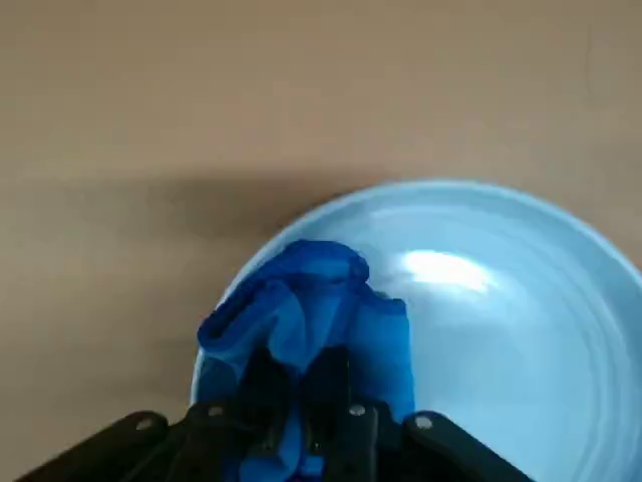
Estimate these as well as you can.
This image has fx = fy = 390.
3D dist pixel column 28, row 307 to pixel column 500, row 80 - 241 millimeters
distance from camera to pixel column 231, row 69 - 170 millimeters
depth reading for pixel column 28, row 307 - 186 millimeters
estimated depth of pixel column 500, row 80 - 164 millimeters
